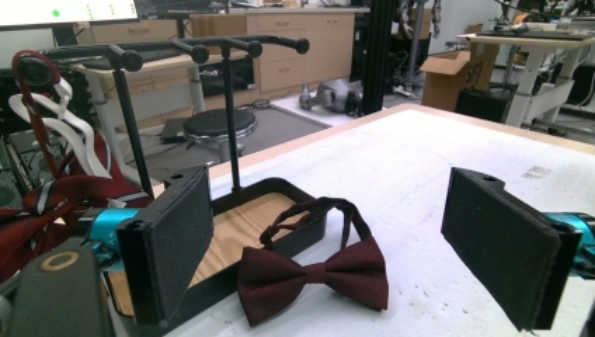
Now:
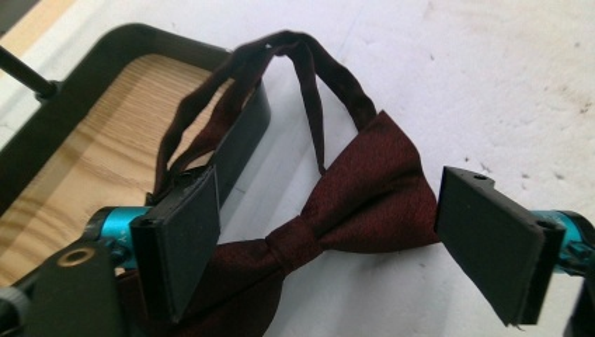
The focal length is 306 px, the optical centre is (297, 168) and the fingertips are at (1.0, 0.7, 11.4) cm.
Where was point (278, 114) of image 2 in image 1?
[328, 237]
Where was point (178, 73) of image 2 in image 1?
[289, 203]
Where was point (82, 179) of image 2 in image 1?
[229, 226]
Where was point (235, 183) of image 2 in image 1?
[295, 255]
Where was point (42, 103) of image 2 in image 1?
[231, 192]
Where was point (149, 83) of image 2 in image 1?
[274, 203]
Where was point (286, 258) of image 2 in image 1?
[310, 273]
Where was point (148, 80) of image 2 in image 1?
[274, 202]
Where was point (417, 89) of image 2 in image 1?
[403, 249]
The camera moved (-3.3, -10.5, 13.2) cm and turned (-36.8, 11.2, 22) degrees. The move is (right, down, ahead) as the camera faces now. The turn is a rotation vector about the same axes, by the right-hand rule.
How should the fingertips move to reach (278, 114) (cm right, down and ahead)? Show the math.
Same point in image 1: (328, 237)
Lens distortion: small
Corrected for the turn = (328, 237) rotated by (36.8, -11.2, -22) degrees = (252, 30)
Shift in y = 30 − 114 = -84 px
Pixels from centre = 30 − 168 = -138 px
Depth = (focal length × move down − pixels from centre × move ahead) ÷ shift = (306 × (-10.5) − (-138) × 13.2) ÷ (-84) = (-3213 − (-1821.6)) ÷ (-84) = -1391.4 ÷ (-84) = 16.6 cm
Right of the camera = (x − centre x) × depth ÷ focal length = (278 − 297) × 16.6 ÷ 306 = -1.0 cm
Down from the camera = (y − centre y) × depth ÷ focal length = (114 − 168) × 16.6 ÷ 306 = -2.9 cm
From the fingertips = (right, down, depth) − fingertips = (-1.0, -2.9, 16.6) − (1.0, 0.7, 11.4) = (-2.0, -3.6, 5.2) cm
Between the fingers? no
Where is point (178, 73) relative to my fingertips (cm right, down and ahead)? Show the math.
Same point in image 1: (289, 203)
Lens distortion: small
Corrected for the turn = (289, 203) rotated by (36.8, -11.2, -22) degrees = (195, 7)
Shift in y = 7 − 73 = -66 px
Pixels from centre = 7 − 168 = -161 px
Depth = (focal length × move down − pixels from centre × move ahead) ÷ shift = (306 × (-10.5) − (-161) × 13.2) ÷ (-66) = (-3213 − (-2125.2)) ÷ (-66) = -1087.8 ÷ (-66) = 16.5 cm
Right of the camera = (x − centre x) × depth ÷ focal length = (178 − 297) × 16.5 ÷ 306 = -6.4 cm
Down from the camera = (y − centre y) × depth ÷ focal length = (73 − 168) × 16.5 ÷ 306 = -5.1 cm
From the fingertips = (right, down, depth) − fingertips = (-6.4, -5.1, 16.5) − (1.0, 0.7, 11.4) = (-7.4, -5.8, 5.1) cm
Between the fingers? no
